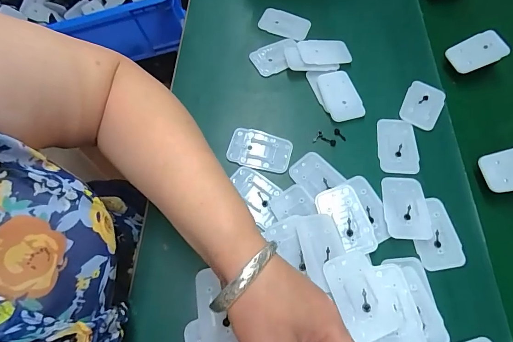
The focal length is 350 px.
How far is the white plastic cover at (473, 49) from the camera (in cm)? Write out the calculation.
Edges: (450, 66), (503, 40)
Physical size ≈ 7.7 cm
Apparent size = √((503 − 450)² + (66 − 40)²) = 59 px
Distance = focal length × physical size / apparent size = 350 × 7.7 / 59 = 45.7 cm
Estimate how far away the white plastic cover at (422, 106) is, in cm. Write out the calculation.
Edges: (431, 85), (413, 126)
Physical size ≈ 5.5 cm
Apparent size = √((431 − 413)² + (126 − 85)²) = 45 px
Distance = focal length × physical size / apparent size = 350 × 5.5 / 45 = 42.8 cm
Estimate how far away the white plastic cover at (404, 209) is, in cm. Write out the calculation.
Edges: (399, 177), (411, 240)
Physical size ≈ 6.7 cm
Apparent size = √((411 − 399)² + (240 − 177)²) = 64 px
Distance = focal length × physical size / apparent size = 350 × 6.7 / 64 = 36.6 cm
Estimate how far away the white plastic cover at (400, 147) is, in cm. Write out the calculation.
Edges: (397, 119), (397, 175)
Physical size ≈ 6.5 cm
Apparent size = 175 − 119 = 56 px
Distance = focal length × physical size / apparent size = 350 × 6.5 / 56 = 40.6 cm
